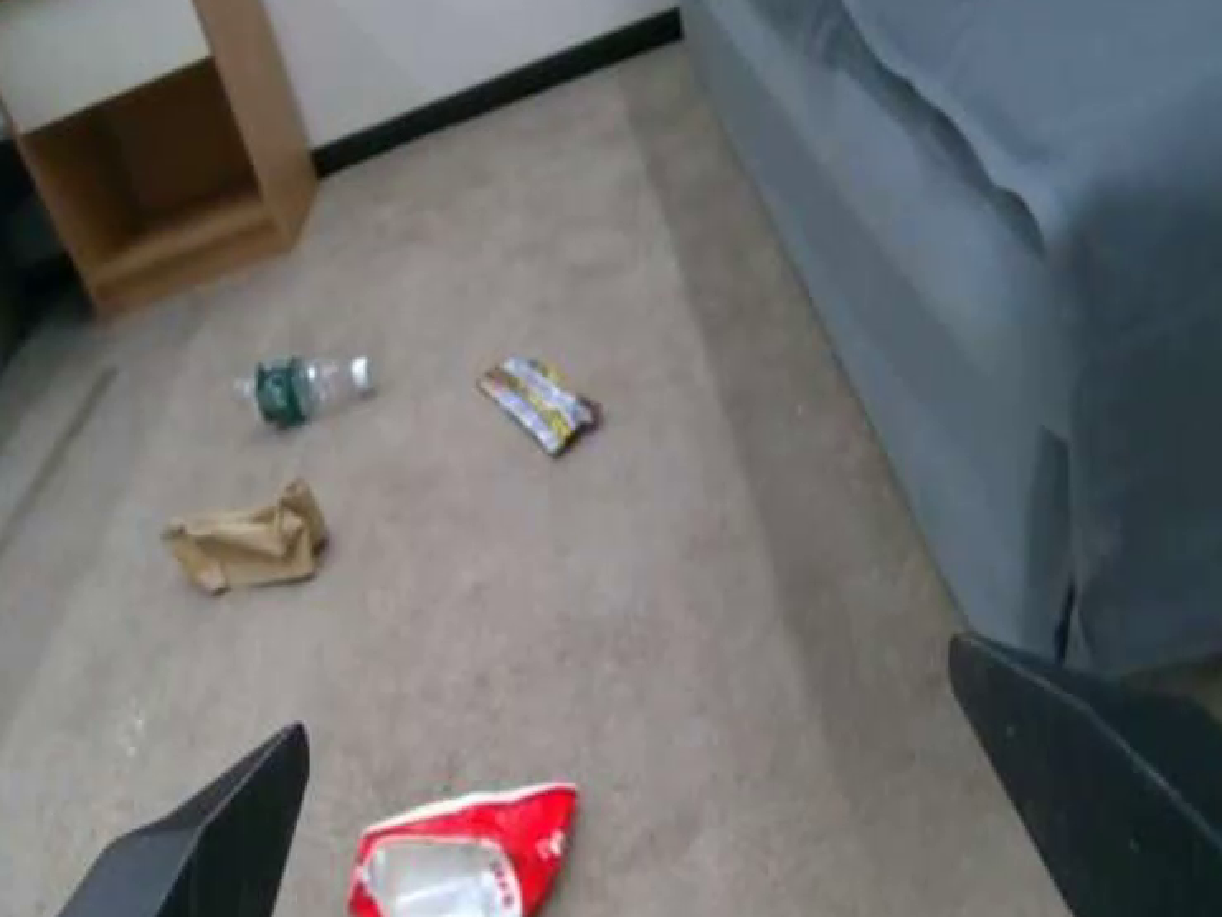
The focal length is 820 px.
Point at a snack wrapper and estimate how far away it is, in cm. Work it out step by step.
Position in the image: (537, 403)
Edges: (516, 422), (557, 379)
Size in the image = √((557 − 516)² + (422 − 379)²) = 59 px
True size ≈ 6.4 cm
Distance = focal length × true size / size in the image = 820 × 6.4 / 59 = 88.9 cm
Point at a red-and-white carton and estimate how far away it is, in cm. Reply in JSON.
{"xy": [459, 874], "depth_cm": 52.9}
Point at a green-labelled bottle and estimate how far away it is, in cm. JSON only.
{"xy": [303, 384], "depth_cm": 104.4}
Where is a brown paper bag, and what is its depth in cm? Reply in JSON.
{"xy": [251, 537], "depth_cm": 83.9}
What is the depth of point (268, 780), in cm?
11.5
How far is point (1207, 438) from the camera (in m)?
0.355
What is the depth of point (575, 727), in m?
0.628
